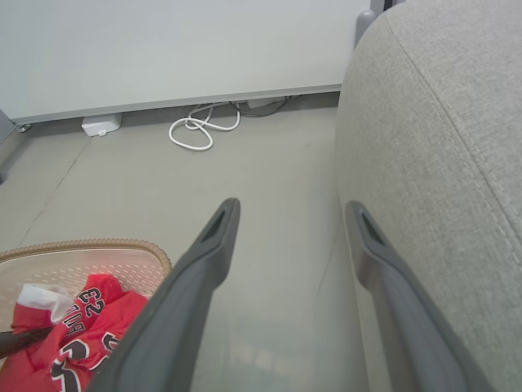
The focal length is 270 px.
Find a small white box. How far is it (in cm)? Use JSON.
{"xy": [101, 124], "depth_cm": 71.7}
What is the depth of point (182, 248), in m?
0.495
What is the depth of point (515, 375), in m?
0.096
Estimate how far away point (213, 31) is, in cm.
55.4
